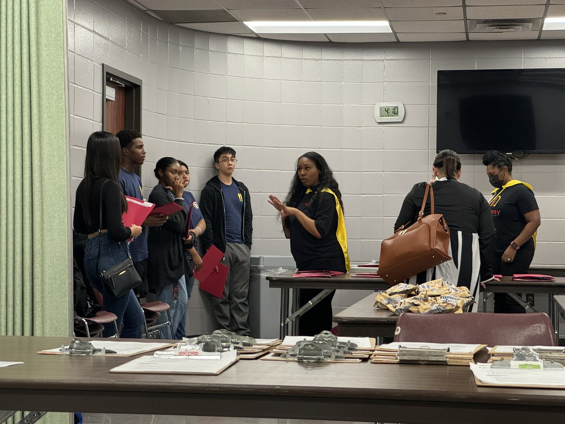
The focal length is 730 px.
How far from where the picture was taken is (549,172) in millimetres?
6832

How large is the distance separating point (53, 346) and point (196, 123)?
15.9 feet

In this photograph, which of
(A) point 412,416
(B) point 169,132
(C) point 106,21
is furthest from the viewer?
(B) point 169,132

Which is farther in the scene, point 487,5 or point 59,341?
point 487,5

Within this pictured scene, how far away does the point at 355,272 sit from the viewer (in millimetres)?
5078

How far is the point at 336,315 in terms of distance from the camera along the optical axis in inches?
122

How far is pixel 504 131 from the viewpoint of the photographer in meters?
6.86

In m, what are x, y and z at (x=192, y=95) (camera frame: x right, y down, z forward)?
(-0.83, -1.07, 6.69)

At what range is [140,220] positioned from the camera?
432 cm

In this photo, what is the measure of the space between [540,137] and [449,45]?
124cm

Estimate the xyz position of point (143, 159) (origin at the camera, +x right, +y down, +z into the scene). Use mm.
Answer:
(-1010, -382, 5281)

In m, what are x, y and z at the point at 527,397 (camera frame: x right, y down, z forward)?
(0.46, 0.35, 1.36)

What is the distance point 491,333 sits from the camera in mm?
2248

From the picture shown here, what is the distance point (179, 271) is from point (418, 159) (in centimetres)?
282

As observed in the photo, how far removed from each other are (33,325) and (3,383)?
4.81 feet

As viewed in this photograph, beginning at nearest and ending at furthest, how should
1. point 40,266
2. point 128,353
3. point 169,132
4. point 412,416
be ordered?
point 412,416 < point 128,353 < point 40,266 < point 169,132

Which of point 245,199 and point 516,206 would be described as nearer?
point 516,206

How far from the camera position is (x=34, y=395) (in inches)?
60.2

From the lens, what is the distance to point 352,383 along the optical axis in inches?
58.1

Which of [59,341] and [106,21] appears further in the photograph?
[106,21]

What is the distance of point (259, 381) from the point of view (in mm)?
1503

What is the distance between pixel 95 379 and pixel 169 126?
5082 millimetres

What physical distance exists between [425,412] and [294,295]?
329 cm
